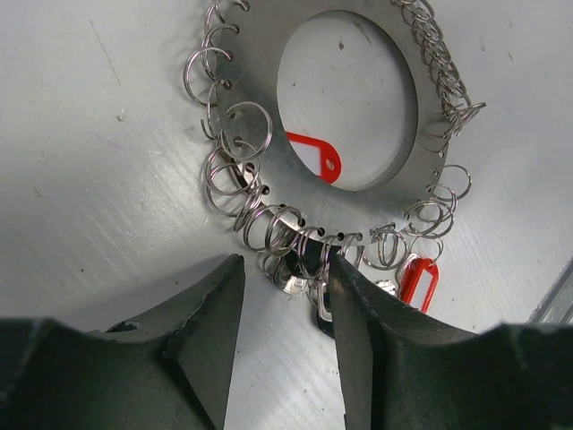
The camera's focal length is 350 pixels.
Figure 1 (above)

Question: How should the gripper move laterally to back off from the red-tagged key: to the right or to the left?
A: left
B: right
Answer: A

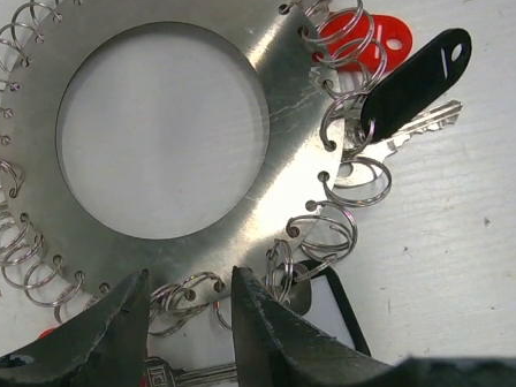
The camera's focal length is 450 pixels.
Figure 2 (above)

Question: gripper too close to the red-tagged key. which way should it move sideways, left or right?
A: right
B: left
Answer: B

